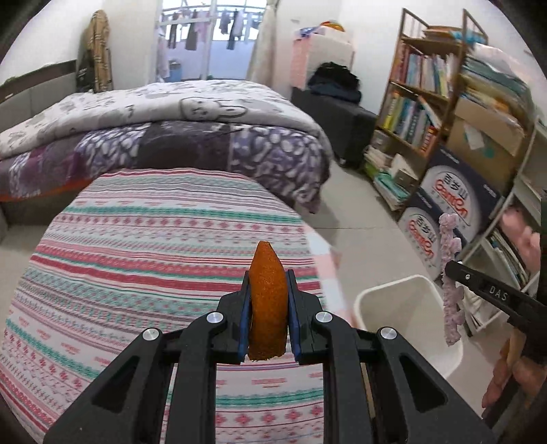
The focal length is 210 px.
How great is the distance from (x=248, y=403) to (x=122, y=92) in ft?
6.46

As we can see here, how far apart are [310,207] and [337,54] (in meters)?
1.91

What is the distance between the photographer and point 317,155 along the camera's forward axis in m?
0.60

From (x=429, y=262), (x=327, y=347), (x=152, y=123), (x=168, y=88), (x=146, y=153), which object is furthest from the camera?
(x=168, y=88)

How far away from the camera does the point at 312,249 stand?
1.236 ft

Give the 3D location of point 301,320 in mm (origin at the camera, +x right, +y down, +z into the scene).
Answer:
(12, 36, 75)

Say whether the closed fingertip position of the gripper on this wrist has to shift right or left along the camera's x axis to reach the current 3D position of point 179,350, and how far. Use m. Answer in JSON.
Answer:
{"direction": "left", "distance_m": 0.031}

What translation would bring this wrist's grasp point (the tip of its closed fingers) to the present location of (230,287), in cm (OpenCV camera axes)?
(-5.7, 5.4, 16.5)

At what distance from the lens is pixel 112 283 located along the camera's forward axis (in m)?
0.26

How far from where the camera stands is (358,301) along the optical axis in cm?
30.1

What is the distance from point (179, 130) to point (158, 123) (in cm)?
11.0

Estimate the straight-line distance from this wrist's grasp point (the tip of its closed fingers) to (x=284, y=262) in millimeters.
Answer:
216

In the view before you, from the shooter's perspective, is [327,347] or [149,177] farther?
[149,177]

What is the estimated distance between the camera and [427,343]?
0.32 meters

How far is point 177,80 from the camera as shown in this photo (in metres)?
2.01

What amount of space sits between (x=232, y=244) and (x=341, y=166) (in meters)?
1.22

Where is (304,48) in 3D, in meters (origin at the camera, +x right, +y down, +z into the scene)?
(0.350, -1.772, 1.512)

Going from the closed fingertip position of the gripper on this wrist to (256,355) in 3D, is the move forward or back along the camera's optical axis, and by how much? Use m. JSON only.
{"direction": "back", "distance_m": 0.047}

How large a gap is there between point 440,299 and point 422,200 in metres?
0.64

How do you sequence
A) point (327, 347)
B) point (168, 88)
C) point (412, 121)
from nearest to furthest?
point (327, 347) → point (412, 121) → point (168, 88)

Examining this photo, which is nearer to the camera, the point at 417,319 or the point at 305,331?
the point at 305,331

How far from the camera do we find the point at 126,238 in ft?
1.06

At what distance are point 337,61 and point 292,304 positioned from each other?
2.30 metres

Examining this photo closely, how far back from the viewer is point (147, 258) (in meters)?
0.30

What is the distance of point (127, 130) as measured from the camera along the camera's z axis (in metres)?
0.49

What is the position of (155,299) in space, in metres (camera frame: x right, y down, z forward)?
(-0.162, 0.104, 0.256)

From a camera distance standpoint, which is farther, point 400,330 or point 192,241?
point 400,330
